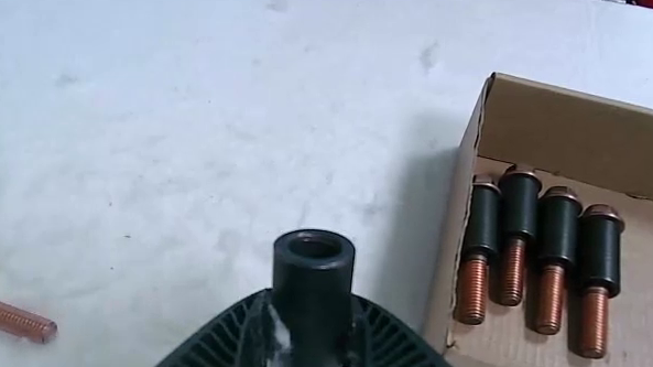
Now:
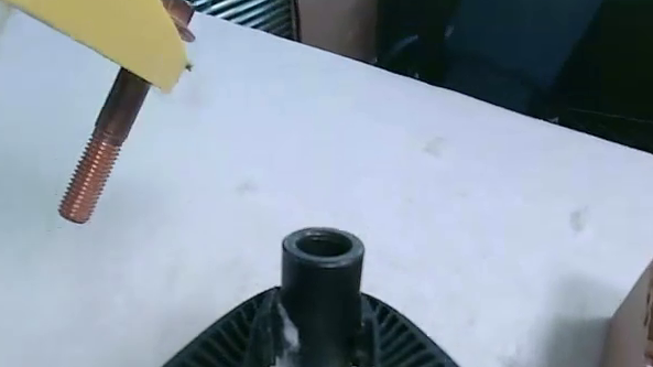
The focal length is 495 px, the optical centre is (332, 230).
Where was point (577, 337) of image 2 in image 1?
[429, 172]
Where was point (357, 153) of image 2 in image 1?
[193, 20]
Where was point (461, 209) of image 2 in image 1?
[312, 65]
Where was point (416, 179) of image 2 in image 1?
[262, 39]
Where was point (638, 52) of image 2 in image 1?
out of view
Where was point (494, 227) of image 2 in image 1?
[347, 78]
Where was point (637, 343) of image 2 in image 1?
[469, 164]
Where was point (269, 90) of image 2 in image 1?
out of view
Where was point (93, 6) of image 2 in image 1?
out of view
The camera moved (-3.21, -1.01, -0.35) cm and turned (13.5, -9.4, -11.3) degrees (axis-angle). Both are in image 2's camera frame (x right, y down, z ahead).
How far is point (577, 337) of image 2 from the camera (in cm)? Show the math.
In image 1: (429, 172)
Lens distortion: small
With the camera's turn undone = (429, 172) rotated by (-13.5, 9.4, 11.3) degrees = (516, 318)
Parallax in x = 516 - 577 = -61 px
Pixels from centre = 516 - 332 = 184 px
Depth = (focal length * move right - pixels from centre * move ahead) / parallax = (495 * (-3.21) - 184 * (-0.35)) / (-61) = (-1588.95 - (-64.4)) / (-61) = -1524.55 / (-61) = 25.0 cm
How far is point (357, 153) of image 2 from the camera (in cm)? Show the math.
In image 1: (193, 20)
Lens distortion: small
With the camera's turn undone = (193, 20) rotated by (-13.5, 9.4, 11.3) degrees = (312, 137)
Parallax in x = 312 - 357 = -45 px
Pixels from centre = 312 - 332 = -20 px
Depth = (focal length * move right - pixels from centre * move ahead) / parallax = (495 * (-3.21) - (-20) * (-0.35)) / (-45) = (-1588.95 - 7) / (-45) = -1595.95 / (-45) = 35.5 cm
